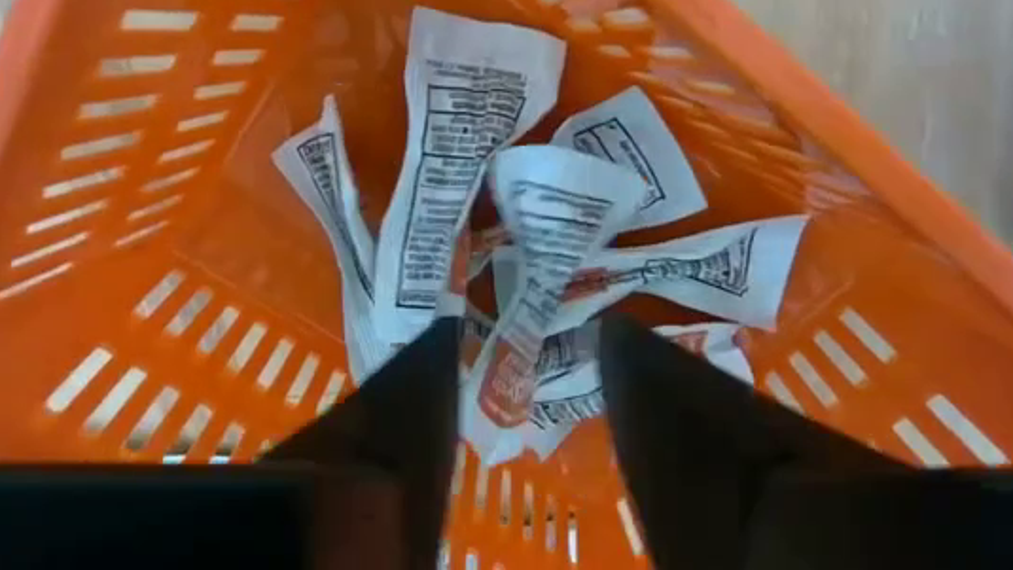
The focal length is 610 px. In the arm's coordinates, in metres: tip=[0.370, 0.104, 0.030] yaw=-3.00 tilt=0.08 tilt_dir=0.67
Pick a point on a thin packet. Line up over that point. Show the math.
Thin packet: at (527, 358)
Spot straight below the gripper: (526, 319)
Error right in the image: about 0.001 m
Error up in the image: about -0.007 m
Image right, in the arm's axes = (cos(yaw), sin(yaw)) = (cos(-3.00), sin(-3.00)) = (-0.990, -0.141)
Image up, in the arm's axes = (-sin(yaw), cos(yaw)) = (0.141, -0.990)
Move = error right * image right + error up * image up = 0.001 * (-0.990, -0.141) + (-0.007) * (0.141, -0.990) = (-0.002, 0.007) m
Goal = tip + move = (0.370, 0.104) + (-0.002, 0.007) = (0.368, 0.111) m
Length of the move = sqrt((-0.002)^2 + 0.007^2) = 0.007 m
Lined up before moving (within 0.02 m)? 0.007 < 0.02, so yes
